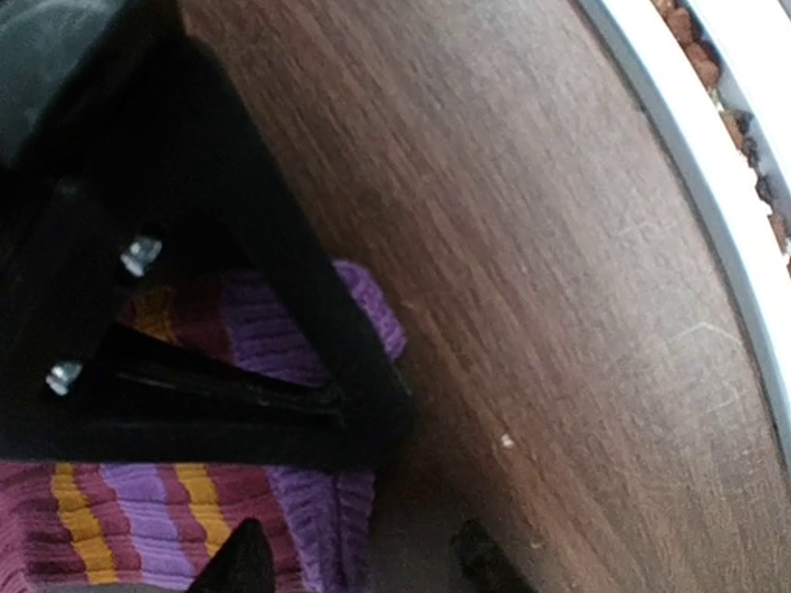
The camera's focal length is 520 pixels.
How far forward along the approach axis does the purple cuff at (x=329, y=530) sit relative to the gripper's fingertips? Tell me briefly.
0.01 m.

